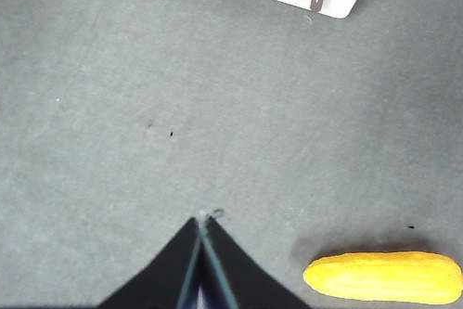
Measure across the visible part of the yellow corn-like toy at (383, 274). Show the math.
Actual span ~ 4.1 cm
Endpoints: (382, 301), (385, 253)
Apparent span = sqrt((385 - 382)**2 + (301 - 253)**2) = 48 px
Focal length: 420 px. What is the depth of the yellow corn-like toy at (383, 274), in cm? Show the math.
Depth = focal length * actual span / apparent span = 420 * 4.1 / 48 = 35.9 cm
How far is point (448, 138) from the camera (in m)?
0.41
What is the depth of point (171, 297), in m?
0.08
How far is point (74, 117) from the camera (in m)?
0.43
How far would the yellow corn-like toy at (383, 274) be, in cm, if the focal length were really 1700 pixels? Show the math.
Depth = focal length * actual span / apparent span = 1700 * 4.1 / 48 = 145.2 cm
